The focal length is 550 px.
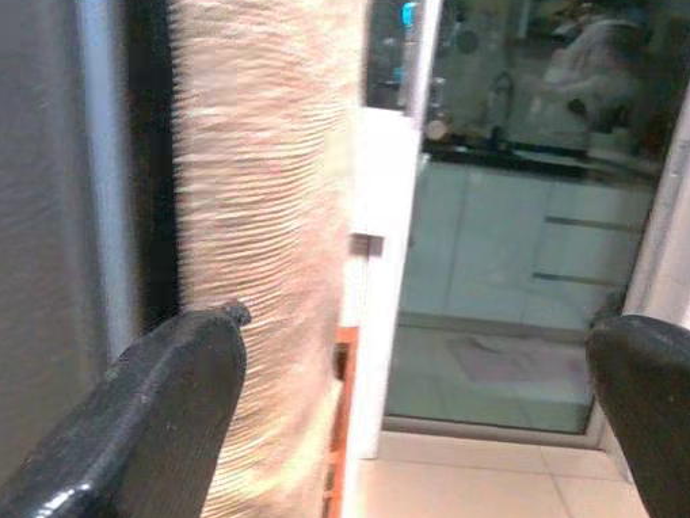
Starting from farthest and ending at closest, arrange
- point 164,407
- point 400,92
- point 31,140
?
1. point 400,92
2. point 31,140
3. point 164,407

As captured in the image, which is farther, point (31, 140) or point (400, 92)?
point (400, 92)

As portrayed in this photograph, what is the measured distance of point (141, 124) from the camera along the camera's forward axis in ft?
0.398

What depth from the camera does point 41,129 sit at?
117 mm

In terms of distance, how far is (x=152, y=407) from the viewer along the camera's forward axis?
0.213 feet

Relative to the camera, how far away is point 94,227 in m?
0.125

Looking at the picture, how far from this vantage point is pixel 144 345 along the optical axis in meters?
0.079

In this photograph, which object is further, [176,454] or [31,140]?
[31,140]

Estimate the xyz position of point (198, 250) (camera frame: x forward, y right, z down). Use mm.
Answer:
(131, -34, -2)

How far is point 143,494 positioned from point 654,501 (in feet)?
0.229

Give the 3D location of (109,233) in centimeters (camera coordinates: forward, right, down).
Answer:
(12.6, -5.3, -0.6)

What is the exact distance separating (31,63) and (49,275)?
0.045 metres

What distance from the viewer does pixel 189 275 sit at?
0.133m

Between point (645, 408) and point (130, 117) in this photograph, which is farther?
point (130, 117)

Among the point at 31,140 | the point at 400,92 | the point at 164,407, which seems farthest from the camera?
the point at 400,92

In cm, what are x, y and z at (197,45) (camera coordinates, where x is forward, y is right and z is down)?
(12.1, -3.2, -4.6)

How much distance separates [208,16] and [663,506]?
0.406 ft

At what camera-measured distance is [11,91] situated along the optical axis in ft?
0.372

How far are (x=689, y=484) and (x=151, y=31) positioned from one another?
0.407 feet

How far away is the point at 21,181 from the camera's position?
119 mm

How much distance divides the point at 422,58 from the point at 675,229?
0.603m

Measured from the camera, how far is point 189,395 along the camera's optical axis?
74 mm

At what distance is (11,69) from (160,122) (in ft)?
0.093
